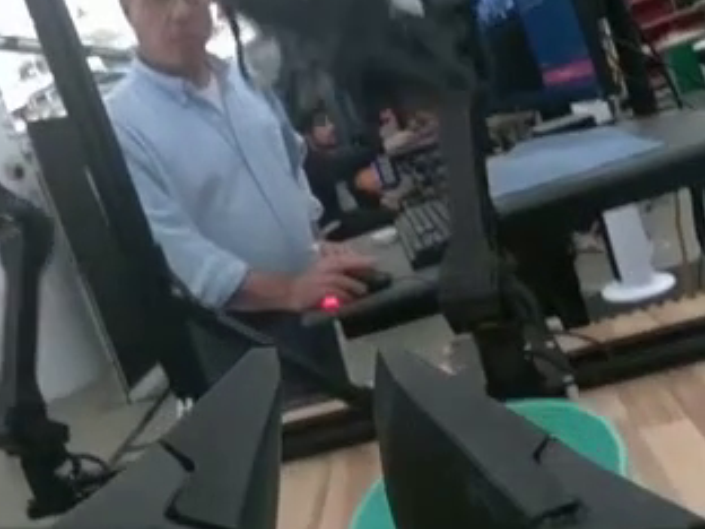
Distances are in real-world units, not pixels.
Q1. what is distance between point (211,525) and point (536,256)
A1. From point (211,525) to point (536,256) it is 1141 mm.

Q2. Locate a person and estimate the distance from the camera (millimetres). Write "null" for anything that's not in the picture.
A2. (206,177), 1333 mm

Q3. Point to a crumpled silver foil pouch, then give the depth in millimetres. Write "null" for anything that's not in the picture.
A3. null

